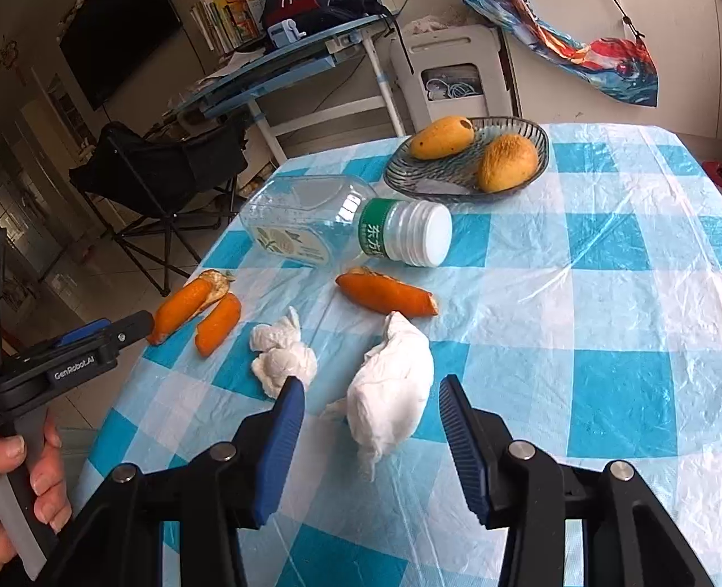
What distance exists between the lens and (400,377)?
0.14m

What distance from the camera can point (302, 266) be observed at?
272mm

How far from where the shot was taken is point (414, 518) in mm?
121

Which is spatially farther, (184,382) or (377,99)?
(377,99)

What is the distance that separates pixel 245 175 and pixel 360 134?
541 millimetres

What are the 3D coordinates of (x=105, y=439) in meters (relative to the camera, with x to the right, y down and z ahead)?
(-0.216, 0.121, 0.213)

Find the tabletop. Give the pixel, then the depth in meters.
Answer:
(626,272), 0.156 meters

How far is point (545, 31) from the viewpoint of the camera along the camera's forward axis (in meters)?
0.67

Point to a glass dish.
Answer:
(429, 184)

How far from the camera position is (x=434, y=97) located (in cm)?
102.7

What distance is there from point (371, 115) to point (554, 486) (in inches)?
59.10

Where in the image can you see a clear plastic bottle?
(339, 230)

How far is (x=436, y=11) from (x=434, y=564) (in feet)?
4.53

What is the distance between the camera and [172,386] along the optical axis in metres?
0.23

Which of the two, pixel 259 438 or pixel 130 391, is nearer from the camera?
pixel 259 438

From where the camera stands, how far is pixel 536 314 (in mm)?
166

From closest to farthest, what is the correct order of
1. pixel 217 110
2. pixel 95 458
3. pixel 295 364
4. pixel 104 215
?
1. pixel 295 364
2. pixel 95 458
3. pixel 217 110
4. pixel 104 215

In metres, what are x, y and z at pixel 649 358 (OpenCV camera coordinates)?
(0.137, 0.030, 0.121)

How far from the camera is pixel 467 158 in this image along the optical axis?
0.29 metres

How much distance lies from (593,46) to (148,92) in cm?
220.5
